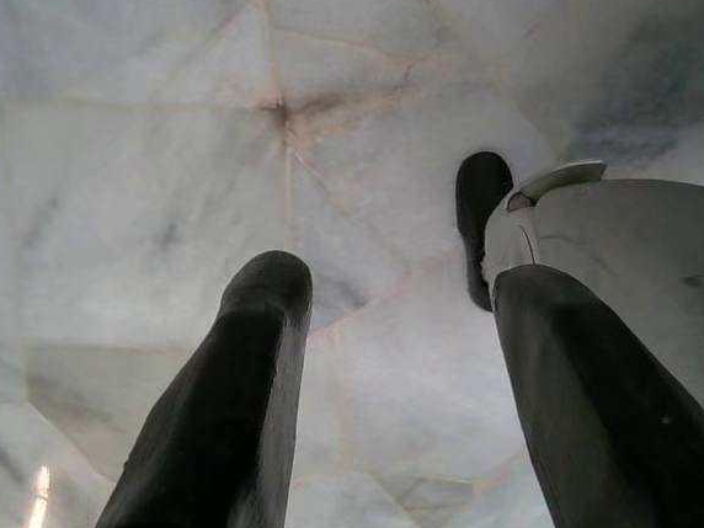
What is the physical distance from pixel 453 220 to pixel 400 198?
0.231 ft

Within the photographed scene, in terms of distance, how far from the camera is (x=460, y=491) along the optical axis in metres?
0.675

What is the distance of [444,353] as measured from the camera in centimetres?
64.1

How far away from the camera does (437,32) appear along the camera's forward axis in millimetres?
572

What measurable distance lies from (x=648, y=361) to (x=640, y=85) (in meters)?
0.622

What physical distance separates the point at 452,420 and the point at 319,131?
1.339 feet

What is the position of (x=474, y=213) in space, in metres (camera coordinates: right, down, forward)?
(0.144, -0.059, 0.584)

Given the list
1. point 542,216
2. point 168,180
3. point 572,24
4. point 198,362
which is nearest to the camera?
point 198,362

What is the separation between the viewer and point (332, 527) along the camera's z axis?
0.699 m

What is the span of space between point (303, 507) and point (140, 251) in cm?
41.1

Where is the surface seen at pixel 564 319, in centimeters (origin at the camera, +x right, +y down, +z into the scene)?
(3.2, 0.8, 7.4)

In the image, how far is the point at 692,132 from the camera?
0.570m

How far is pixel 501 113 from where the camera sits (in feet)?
1.910

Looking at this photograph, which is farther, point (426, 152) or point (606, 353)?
point (426, 152)

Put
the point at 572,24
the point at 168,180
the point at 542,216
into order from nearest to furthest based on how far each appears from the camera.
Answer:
1. the point at 542,216
2. the point at 572,24
3. the point at 168,180

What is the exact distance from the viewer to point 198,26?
0.594 metres

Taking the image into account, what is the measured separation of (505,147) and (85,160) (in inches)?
20.56

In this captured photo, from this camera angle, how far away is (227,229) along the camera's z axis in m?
0.637

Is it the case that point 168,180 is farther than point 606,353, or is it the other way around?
point 168,180

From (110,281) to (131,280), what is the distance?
29 mm

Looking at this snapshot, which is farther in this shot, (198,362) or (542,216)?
(542,216)

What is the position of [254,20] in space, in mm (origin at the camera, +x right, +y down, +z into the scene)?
(-115, -287, 587)

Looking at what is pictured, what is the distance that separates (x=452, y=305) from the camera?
0.629 metres
